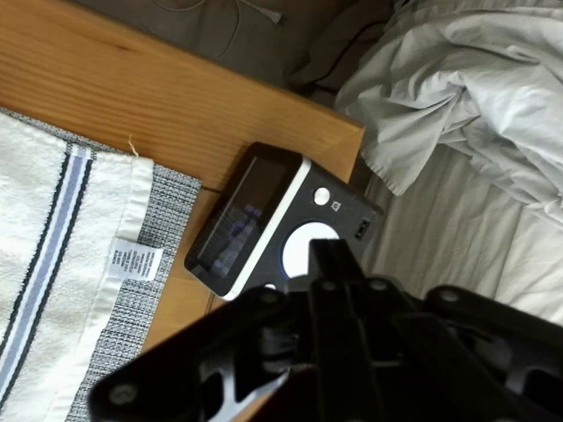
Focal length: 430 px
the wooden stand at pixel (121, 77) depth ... 25.8 cm
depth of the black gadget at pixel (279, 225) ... 24.2 cm
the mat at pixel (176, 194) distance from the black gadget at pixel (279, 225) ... 8.2 cm
